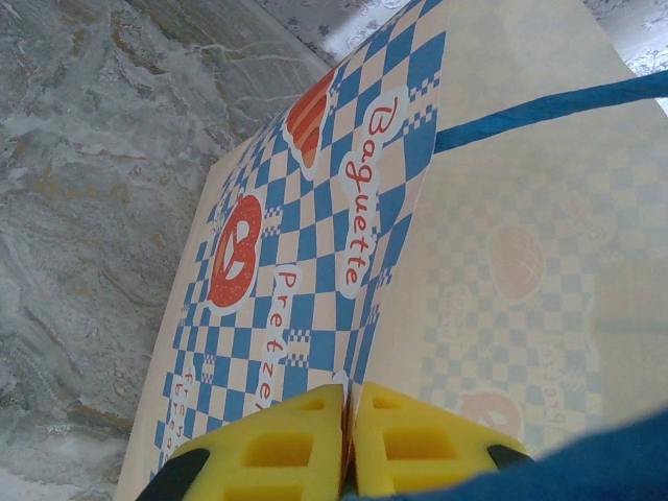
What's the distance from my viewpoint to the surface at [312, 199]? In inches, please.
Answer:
5.1 inches.
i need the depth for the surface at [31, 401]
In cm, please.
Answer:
25.6 centimetres.
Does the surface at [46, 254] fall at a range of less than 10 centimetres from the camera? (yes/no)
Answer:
No.
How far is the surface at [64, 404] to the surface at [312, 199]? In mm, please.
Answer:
250 millimetres.
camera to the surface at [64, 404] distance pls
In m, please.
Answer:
0.266 metres.
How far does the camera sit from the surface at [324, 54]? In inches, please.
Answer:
17.5 inches.
